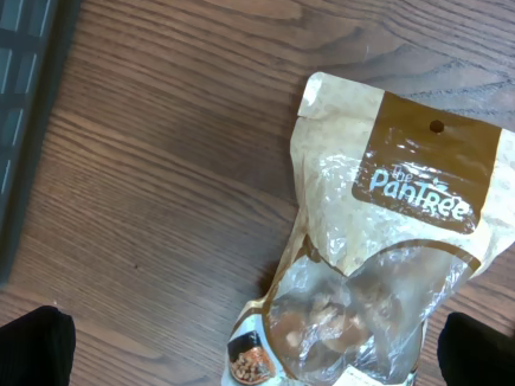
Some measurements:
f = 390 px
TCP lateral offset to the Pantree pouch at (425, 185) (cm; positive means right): +9.6
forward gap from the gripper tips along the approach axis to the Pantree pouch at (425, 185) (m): 0.122
